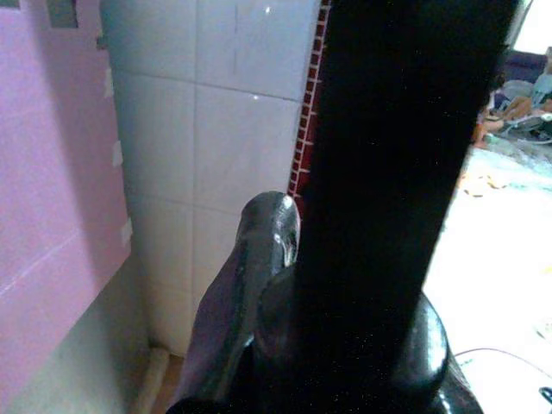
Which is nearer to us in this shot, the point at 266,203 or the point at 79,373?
The point at 266,203.
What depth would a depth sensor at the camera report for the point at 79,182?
423 millimeters.
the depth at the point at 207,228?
701 millimeters.
